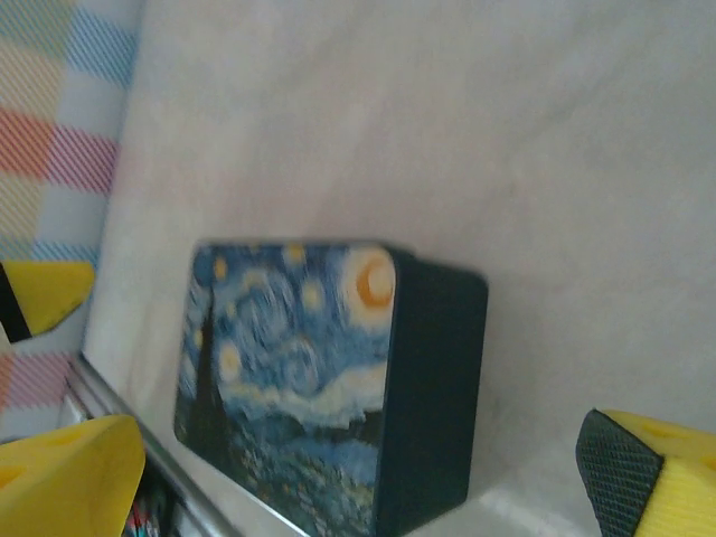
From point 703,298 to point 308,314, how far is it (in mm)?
156

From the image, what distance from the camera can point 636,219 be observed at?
0.590 ft

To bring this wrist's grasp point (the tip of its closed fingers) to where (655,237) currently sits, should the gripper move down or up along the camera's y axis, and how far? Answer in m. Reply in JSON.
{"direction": "up", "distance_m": 0.048}

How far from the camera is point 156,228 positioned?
52.2 centimetres

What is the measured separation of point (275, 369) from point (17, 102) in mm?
652

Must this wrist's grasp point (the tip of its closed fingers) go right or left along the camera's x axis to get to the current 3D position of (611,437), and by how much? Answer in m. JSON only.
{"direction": "right", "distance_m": 0.047}

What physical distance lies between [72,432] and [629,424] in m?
0.105

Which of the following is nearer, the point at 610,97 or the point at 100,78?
the point at 610,97

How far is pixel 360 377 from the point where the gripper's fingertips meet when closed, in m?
0.082

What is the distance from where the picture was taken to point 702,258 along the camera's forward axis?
0.164 metres

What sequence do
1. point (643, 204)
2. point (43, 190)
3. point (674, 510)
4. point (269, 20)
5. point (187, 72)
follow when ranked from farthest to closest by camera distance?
point (43, 190)
point (187, 72)
point (269, 20)
point (643, 204)
point (674, 510)

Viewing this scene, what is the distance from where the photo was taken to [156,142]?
0.556m

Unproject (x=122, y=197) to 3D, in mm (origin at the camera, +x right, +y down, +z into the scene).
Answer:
(-328, -103, 622)

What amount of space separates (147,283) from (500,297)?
442 mm

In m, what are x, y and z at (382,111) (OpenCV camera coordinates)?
(0.019, -0.104, 0.287)

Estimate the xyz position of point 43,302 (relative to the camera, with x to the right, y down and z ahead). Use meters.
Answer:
(-0.221, 0.023, 0.311)

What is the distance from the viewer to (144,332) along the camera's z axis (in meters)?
0.512

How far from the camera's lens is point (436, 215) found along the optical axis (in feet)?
0.815

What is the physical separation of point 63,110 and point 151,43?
173 mm

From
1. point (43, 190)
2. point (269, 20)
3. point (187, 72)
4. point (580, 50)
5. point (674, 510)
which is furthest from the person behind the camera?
point (43, 190)

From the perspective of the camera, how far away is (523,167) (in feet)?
0.710

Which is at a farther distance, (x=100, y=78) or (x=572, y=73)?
(x=100, y=78)

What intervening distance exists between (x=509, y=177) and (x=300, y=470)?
17.2 centimetres

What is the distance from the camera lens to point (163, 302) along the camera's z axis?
48.5 cm

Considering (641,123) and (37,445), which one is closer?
(37,445)

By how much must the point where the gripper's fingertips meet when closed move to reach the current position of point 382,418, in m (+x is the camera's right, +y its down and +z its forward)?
(0.010, 0.021, 0.073)

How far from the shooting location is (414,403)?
17.8cm
